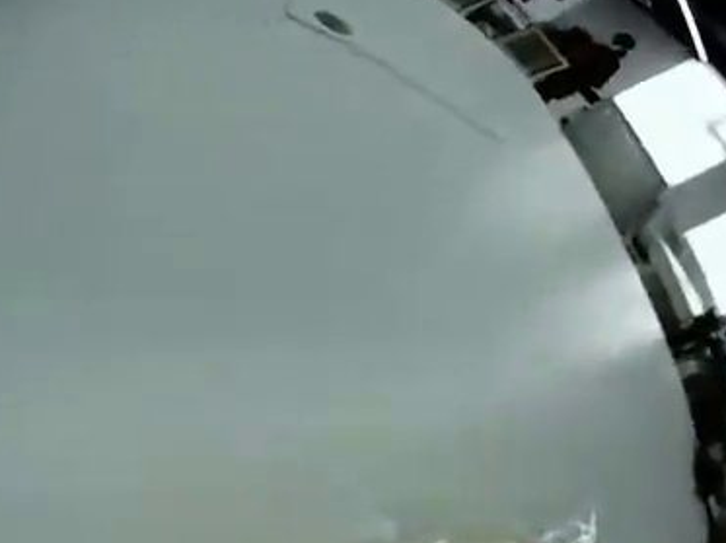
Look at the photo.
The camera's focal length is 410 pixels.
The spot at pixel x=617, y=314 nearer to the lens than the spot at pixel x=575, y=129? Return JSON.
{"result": true}
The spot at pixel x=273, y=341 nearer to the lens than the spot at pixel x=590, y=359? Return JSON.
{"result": true}
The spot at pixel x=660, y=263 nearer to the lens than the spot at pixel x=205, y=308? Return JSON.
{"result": false}
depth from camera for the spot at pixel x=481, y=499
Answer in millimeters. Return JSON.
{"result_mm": 158}
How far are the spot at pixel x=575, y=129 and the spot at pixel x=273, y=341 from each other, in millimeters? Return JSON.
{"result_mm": 1411}
